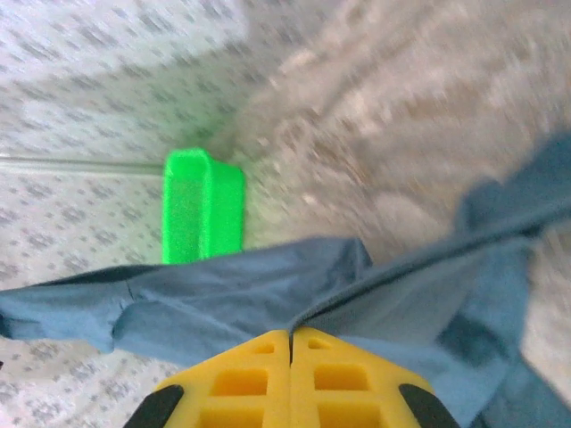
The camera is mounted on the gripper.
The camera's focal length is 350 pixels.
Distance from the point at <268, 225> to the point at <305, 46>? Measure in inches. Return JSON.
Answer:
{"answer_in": 12.7}
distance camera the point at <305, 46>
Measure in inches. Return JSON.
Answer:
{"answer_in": 22.7}
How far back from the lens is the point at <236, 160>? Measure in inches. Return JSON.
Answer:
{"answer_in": 30.3}
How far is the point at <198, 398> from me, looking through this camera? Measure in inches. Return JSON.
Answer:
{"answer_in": 2.4}
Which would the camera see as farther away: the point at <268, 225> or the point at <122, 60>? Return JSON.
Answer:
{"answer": "point at <268, 225>"}
